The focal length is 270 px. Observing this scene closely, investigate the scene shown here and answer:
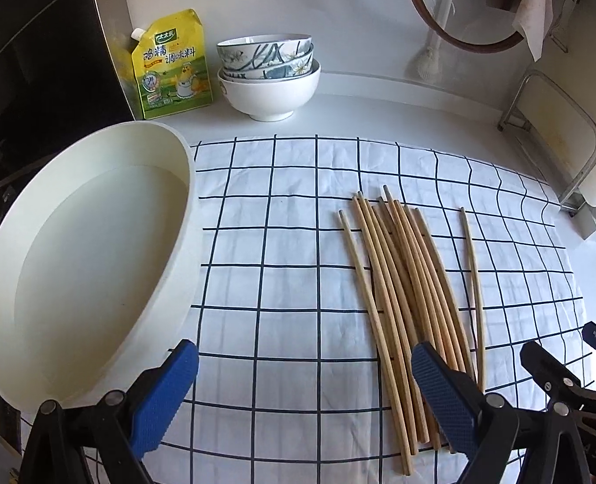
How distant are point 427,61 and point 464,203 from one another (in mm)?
255

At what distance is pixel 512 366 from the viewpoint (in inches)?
6.79

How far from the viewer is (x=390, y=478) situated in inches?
5.21

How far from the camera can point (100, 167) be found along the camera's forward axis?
26.1cm

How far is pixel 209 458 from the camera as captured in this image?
141 millimetres

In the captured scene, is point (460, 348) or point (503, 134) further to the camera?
point (503, 134)

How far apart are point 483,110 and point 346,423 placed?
0.56m

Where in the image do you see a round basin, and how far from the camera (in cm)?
(85, 271), 19.7 cm

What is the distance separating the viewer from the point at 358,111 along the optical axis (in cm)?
37.9

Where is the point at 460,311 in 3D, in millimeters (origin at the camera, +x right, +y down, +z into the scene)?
(146, 60, 206)

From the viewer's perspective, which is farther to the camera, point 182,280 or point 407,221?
point 407,221

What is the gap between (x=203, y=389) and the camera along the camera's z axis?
6.75 inches

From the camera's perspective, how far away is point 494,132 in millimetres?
390

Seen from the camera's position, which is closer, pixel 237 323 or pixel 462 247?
pixel 237 323

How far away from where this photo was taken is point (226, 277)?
223 mm

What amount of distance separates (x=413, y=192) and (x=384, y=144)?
65 mm

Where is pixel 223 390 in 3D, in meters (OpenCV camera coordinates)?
(-0.056, 0.108, 0.172)

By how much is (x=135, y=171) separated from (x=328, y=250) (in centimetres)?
23.4
